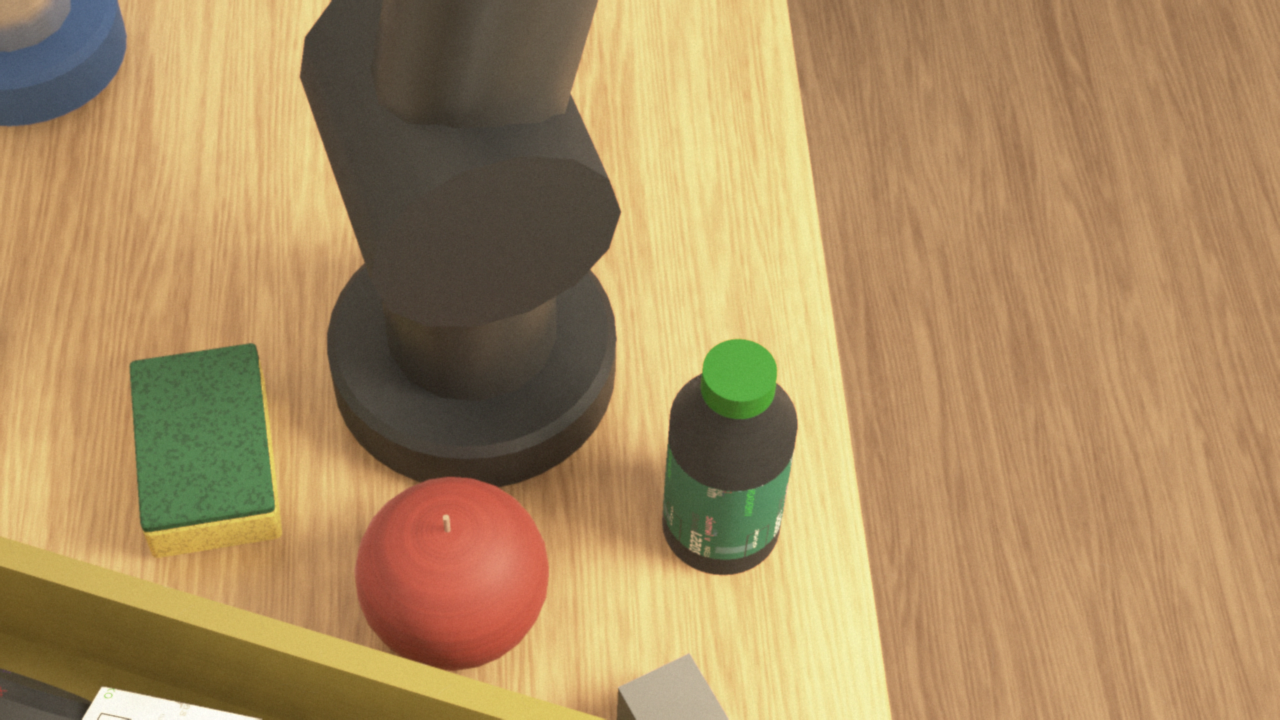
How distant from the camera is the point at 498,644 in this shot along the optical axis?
2.604 ft

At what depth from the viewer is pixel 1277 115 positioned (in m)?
1.85

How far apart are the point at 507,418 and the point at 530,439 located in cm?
1.4

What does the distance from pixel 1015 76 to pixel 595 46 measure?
0.92 metres

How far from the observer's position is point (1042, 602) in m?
1.55

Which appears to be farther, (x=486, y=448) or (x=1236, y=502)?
(x=1236, y=502)

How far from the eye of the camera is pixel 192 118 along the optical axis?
3.279 feet

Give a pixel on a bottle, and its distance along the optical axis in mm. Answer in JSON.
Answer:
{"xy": [728, 461], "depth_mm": 786}

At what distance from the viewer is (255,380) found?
0.88 meters

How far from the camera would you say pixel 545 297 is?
2.592 feet

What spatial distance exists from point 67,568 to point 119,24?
34.9 centimetres

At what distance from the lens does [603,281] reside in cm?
94.8

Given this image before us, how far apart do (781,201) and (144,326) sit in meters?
0.32

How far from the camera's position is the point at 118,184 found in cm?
97.4

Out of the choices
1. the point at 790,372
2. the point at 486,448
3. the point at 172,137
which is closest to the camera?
the point at 486,448

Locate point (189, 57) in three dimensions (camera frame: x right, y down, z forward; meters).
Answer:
(-0.237, -0.159, 1.023)

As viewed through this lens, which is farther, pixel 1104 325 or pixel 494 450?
pixel 1104 325

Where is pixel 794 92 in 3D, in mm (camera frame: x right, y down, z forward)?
(81, -140, 1020)
